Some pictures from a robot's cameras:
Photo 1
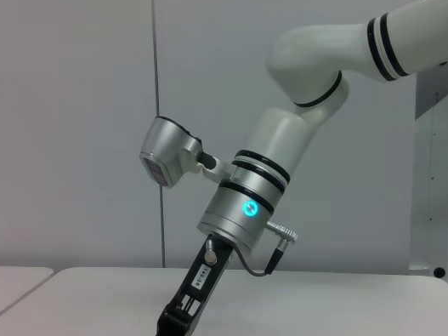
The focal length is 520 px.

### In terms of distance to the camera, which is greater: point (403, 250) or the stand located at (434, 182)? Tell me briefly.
The stand located at (434, 182) is more distant.

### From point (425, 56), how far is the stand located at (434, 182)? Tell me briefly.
About 145.4 cm apart.

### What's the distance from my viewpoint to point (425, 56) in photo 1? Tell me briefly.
Close to 45.1 cm.

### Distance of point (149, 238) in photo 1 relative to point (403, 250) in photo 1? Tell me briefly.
It comes to 39.6 cm.

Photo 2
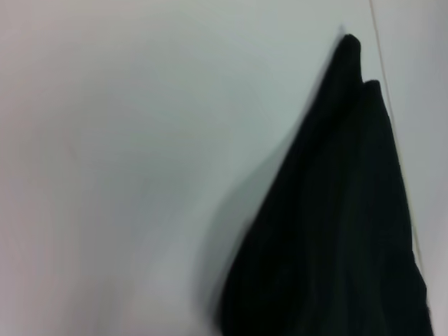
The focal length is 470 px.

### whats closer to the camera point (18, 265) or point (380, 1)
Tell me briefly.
point (18, 265)

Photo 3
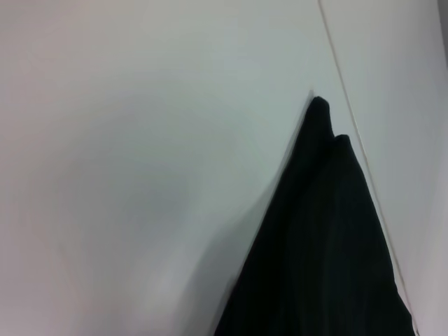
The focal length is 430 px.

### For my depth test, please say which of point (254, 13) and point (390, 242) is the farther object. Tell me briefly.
It's point (390, 242).

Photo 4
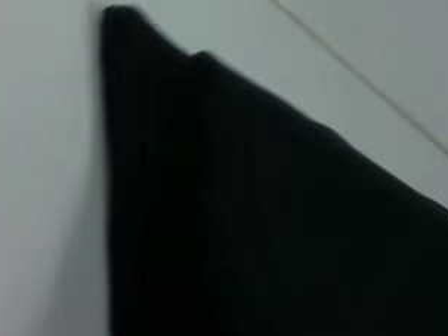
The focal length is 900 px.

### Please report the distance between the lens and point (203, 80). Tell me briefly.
That's 28.8 cm.

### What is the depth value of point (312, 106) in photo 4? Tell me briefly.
Maybe 36.2 cm.

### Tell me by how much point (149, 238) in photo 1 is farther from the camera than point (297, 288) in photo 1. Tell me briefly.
About 11.4 cm.

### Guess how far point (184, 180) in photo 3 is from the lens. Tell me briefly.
Around 17.6 cm.

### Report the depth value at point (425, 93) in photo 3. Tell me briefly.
Estimated at 63.5 cm.

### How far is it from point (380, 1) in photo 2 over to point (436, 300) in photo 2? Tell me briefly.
It's about 38.7 cm.

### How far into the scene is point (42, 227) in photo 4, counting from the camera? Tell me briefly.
The camera is 21.4 cm from point (42, 227) in photo 4.

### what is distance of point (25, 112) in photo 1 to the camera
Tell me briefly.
That's 81.1 cm.

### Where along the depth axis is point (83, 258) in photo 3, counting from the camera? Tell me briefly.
13.4 cm, roughly.

